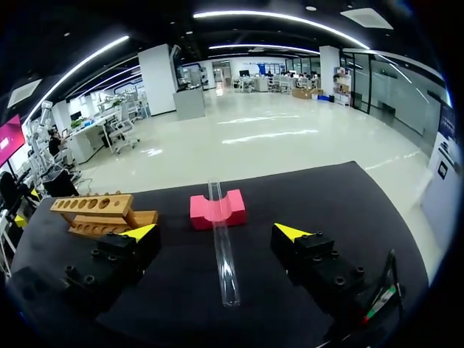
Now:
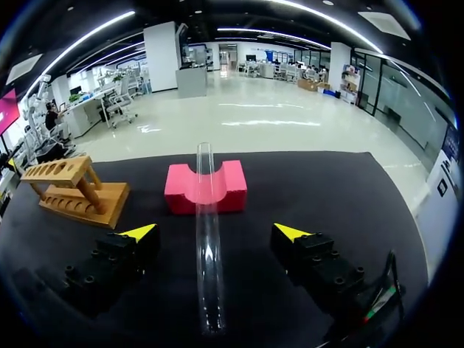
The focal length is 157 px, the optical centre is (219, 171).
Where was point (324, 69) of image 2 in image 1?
[315, 75]
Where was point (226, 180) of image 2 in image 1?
[230, 204]
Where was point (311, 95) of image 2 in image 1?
[306, 103]
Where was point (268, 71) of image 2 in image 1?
[262, 84]
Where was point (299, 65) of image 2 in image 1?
[292, 74]
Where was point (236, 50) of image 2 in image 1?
[229, 66]
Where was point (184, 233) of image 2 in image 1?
[205, 243]
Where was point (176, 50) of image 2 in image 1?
[172, 72]
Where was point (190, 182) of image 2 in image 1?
[206, 207]
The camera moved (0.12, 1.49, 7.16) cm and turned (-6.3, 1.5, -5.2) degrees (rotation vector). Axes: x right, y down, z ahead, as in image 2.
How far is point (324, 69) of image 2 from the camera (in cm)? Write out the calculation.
In image 1: (315, 75)
Lens distortion: too large to triangulate
Depth by eye ≈ 403.3 cm
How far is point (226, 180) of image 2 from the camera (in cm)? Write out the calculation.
In image 1: (230, 204)
Lens distortion: small
Corrected for the turn = (230, 204) rotated by (6.3, -1.5, 5.2) degrees = (224, 187)
Parallax in y = 187 - 180 = 7 px, too small to triangulate
Depth by eye ≈ 15.3 cm
